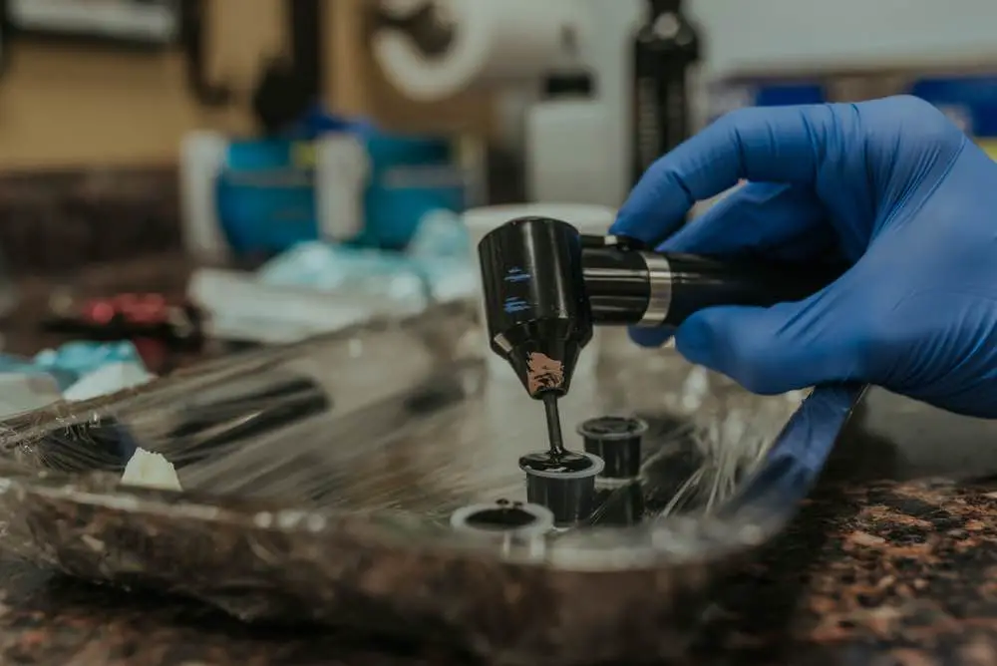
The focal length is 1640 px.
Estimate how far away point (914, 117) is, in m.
0.395
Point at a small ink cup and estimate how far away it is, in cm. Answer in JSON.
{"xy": [505, 524], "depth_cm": 33.3}
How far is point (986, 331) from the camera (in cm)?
37.8
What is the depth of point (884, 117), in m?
0.397
